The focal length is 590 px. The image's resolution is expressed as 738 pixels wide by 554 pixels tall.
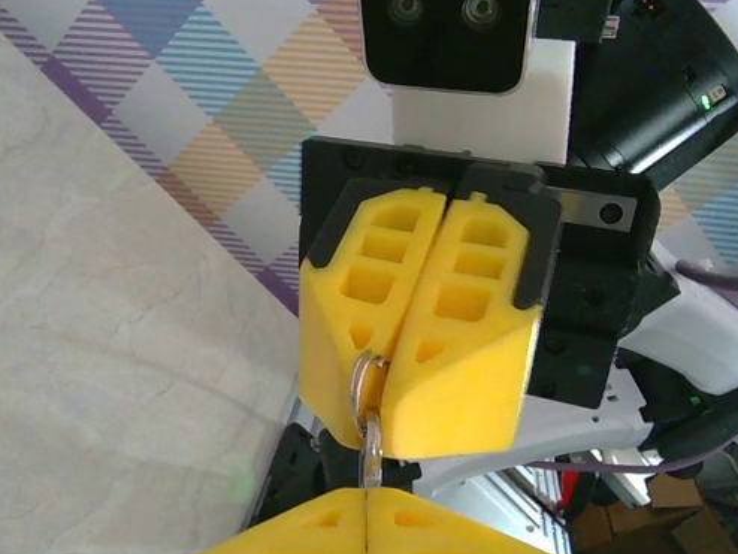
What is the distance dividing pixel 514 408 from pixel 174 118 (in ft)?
2.193

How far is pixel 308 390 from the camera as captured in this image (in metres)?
0.124

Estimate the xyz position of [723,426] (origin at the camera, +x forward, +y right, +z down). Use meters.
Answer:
(0.426, 0.261, 0.110)

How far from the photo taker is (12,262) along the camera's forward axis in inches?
18.22

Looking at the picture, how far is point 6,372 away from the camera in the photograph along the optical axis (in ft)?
1.334

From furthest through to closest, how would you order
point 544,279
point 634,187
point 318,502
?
point 634,187
point 544,279
point 318,502

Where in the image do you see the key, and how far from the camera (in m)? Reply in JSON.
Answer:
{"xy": [371, 454], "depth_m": 0.100}

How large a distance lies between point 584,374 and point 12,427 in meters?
0.383

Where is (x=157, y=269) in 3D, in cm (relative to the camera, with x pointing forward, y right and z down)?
(58.6, -21.2, -0.7)

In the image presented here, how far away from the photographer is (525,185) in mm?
143

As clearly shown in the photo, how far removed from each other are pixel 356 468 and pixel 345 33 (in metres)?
0.443

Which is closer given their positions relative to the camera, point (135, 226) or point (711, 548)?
point (135, 226)

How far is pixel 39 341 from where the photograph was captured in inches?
17.37

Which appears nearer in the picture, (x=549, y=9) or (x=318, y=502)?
(x=318, y=502)

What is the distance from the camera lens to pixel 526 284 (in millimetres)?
118

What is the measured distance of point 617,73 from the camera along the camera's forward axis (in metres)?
0.206

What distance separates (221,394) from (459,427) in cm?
48.1

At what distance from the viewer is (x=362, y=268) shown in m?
0.124
